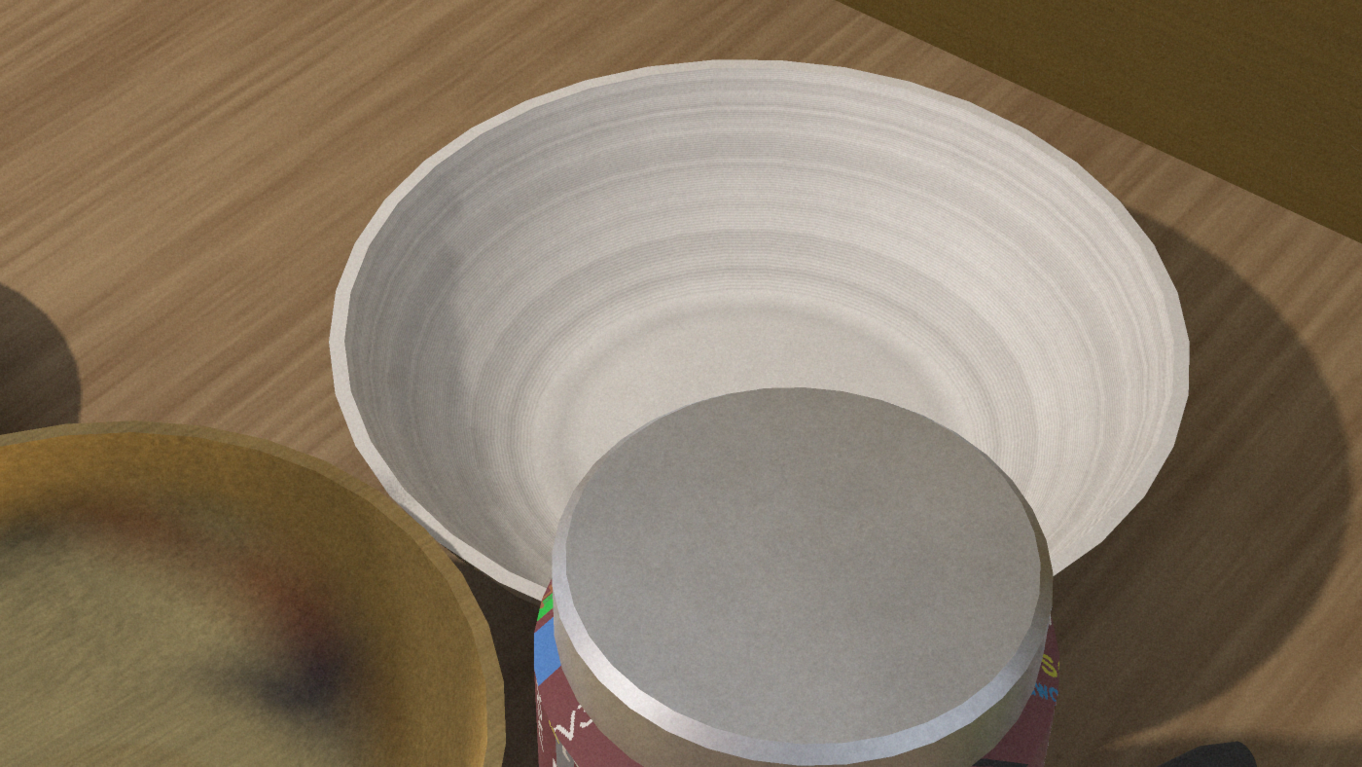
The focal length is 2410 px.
Distance, the bowl seen at 744,280 to the spot at 950,512? Tell me briefly.

Estimated: 0.193 m.

What distance is the spot at 939,749 from the camera at? Answer in a sentence.

The spot at 939,749 sits about 0.322 m away.

Does the camera see the spot at 950,512 from a shorter distance than the bowl seen at 744,280? Reply YES or NO.

YES

Tell me the depth offset from the spot at 1278,717 to the spot at 682,117. Tell me briefly.

Estimated 0.080 m.

How far away from the viewer does the spot at 274,520 sit? Answer in a sentence.

I'd say 0.446 m.

